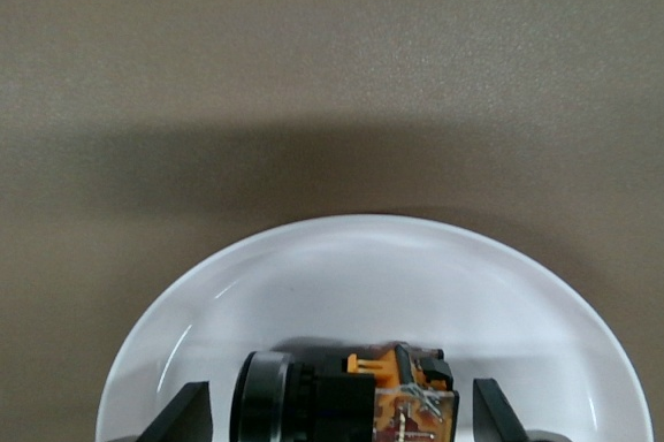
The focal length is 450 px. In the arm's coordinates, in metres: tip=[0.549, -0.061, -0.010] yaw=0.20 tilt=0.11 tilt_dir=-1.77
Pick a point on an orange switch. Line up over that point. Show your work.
Orange switch: at (346, 420)
Where the gripper would land: (341, 388)
Gap right in the image: about 0.005 m
Gap up in the image: about 0.010 m (as if seen from straight overhead; perspective puts the point's pixel below the landing spot)
Image right, in the arm's axes = (cos(yaw), sin(yaw)) = (cos(0.20), sin(0.20)) = (0.980, 0.199)
Image up, in the arm's axes = (-sin(yaw), cos(yaw)) = (-0.199, 0.980)
Move = gap right * image right + gap up * image up = 0.005 * (0.980, 0.199) + 0.010 * (-0.199, 0.980) = (0.003, 0.011) m
Goal = tip + move = (0.549, -0.061) + (0.003, 0.011) = (0.552, -0.050) m
Length of the move = sqrt(0.003^2 + 0.011^2) = 0.011 m
Lined up before the move (within 0.02 m)? 0.011 < 0.02, so yes
